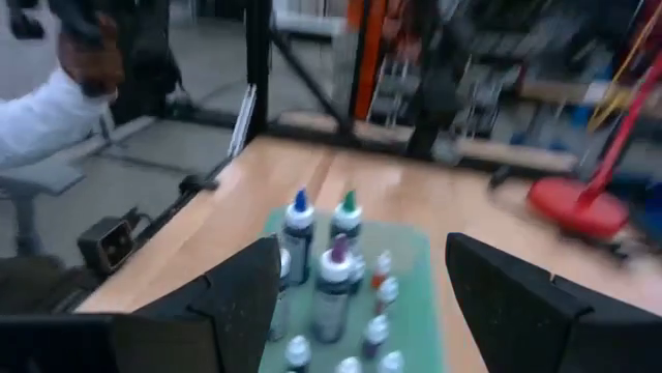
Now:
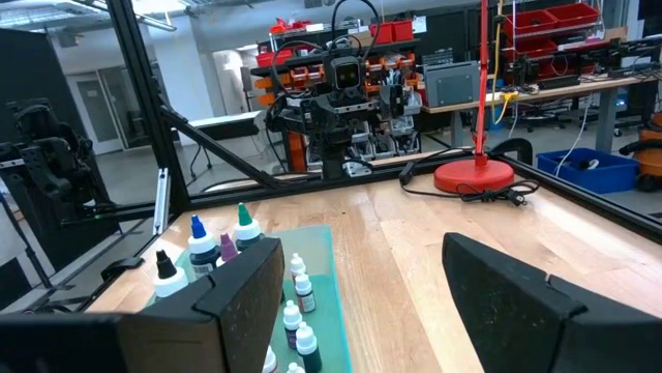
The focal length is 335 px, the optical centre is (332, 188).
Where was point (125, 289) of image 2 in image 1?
[201, 213]
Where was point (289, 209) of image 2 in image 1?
[367, 175]
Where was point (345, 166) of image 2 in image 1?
[435, 142]
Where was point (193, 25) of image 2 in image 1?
out of view
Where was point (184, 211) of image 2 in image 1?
[259, 134]
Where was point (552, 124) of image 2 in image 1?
[647, 140]
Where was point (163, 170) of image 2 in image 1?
[252, 86]
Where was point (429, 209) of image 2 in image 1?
[518, 230]
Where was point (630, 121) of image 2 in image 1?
out of view
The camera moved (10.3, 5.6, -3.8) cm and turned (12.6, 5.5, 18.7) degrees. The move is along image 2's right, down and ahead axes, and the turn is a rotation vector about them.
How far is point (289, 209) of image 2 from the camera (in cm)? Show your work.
Match in image 1: (367, 175)
Lens distortion: small
Corrected for the turn = (367, 175) rotated by (-12.6, -5.5, -18.7) degrees = (341, 242)
Shift in x = 341 - 289 = 52 px
Pixels from centre = 341 - 332 = 9 px
Depth = (focal length · move right - pixels from centre · move ahead) / shift = (335 · 10.3 - 9 · (-3.8)) / 52 = (3450.5 - (-34.2)) / 52 = 3484.7 / 52 = 67.0 cm
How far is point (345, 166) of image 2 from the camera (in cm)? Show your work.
Match in image 1: (435, 142)
Lens distortion: small
Corrected for the turn = (435, 142) rotated by (-12.6, -5.5, -18.7) degrees = (392, 191)
Shift in x = 392 - 345 = 47 px
Pixels from centre = 392 - 332 = 60 px
Depth = (focal length · move right - pixels from centre · move ahead) / shift = (335 · 10.3 - 60 · (-3.8)) / 47 = (3450.5 - (-228)) / 47 = 3678.5 / 47 = 78.3 cm
